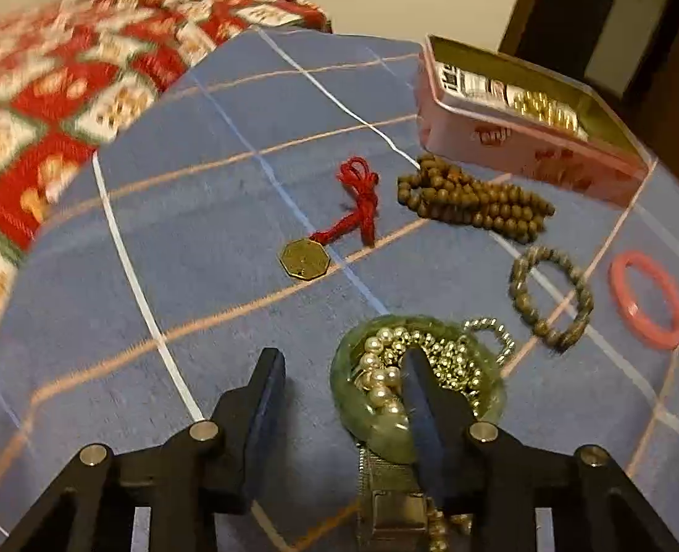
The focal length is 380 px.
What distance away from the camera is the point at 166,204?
6.91 inches

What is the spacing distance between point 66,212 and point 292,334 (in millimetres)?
134

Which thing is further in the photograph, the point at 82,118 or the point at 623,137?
the point at 623,137

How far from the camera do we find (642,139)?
1246 mm

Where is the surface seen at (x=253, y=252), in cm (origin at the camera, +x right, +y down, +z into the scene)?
(-4.0, -1.0, 17.2)

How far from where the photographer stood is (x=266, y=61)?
0.942ft

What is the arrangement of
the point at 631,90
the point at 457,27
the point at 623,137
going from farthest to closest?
the point at 631,90 → the point at 457,27 → the point at 623,137

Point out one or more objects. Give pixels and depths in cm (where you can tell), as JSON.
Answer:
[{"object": "green bangle", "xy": [388, 439]}, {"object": "pearls", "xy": [379, 378], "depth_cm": 12.6}]

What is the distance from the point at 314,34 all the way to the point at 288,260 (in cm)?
29.7

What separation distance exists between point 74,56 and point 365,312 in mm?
396

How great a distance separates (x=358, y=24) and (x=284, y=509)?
4.983 feet

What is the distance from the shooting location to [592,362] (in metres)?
0.163

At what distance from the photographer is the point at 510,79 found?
32.6 centimetres

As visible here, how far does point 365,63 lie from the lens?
0.322m

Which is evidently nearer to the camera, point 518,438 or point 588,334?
point 518,438

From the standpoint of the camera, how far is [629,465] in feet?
0.416

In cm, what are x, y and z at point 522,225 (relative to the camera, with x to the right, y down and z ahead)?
(10.5, -2.8, 19.9)

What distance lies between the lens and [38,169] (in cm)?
19.2
